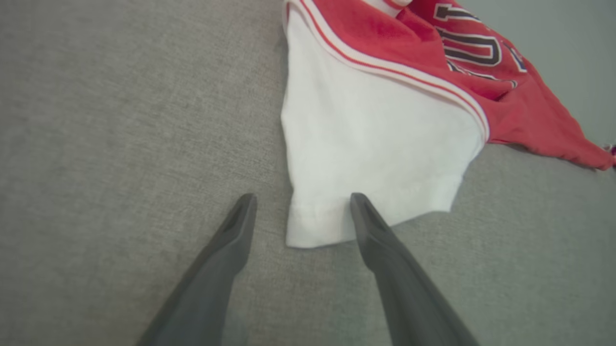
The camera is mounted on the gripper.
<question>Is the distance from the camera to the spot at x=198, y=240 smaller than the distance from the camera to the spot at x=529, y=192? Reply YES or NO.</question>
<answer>YES</answer>
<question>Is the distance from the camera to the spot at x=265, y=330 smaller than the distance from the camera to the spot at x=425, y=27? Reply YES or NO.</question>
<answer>YES</answer>
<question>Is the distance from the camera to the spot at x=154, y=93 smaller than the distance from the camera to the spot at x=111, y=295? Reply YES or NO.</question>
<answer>NO</answer>
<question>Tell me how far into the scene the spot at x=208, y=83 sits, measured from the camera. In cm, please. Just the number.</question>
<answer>11</answer>
